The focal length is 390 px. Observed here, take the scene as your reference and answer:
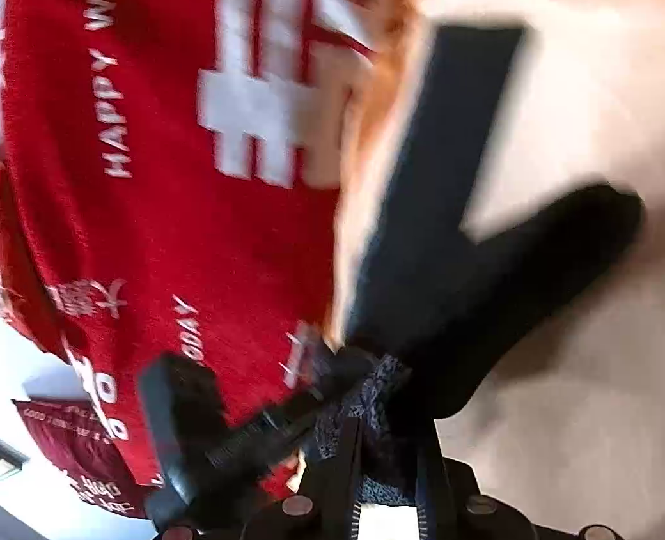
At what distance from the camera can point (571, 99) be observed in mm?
170

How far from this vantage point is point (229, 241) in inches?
17.74

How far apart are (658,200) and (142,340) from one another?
2.076ft

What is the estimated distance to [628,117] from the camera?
13.9cm

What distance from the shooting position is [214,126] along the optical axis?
0.365 meters

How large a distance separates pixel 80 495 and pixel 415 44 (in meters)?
1.371

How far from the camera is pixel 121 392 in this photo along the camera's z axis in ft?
2.066

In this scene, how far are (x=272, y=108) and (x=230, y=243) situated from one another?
16.8 centimetres

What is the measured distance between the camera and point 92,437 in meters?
0.850

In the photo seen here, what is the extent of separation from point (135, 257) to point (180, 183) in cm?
13.4

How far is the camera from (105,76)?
0.329 m

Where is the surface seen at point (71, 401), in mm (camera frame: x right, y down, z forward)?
(-776, 338, 912)

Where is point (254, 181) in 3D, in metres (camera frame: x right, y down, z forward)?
(-0.084, -0.095, 0.404)

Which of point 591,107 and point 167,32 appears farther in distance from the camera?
point 167,32

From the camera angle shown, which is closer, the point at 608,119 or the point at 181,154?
the point at 608,119

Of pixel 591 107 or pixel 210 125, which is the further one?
pixel 210 125

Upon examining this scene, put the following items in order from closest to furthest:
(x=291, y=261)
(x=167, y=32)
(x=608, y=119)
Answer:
(x=608, y=119) < (x=167, y=32) < (x=291, y=261)

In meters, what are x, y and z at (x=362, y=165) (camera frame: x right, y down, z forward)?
(0.029, -0.109, 0.397)

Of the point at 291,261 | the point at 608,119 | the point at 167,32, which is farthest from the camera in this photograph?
the point at 291,261

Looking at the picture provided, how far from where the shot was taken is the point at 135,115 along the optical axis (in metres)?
0.357

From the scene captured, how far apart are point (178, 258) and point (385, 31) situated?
346 millimetres

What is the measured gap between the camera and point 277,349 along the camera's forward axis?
0.560 m

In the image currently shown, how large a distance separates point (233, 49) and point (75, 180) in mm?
252
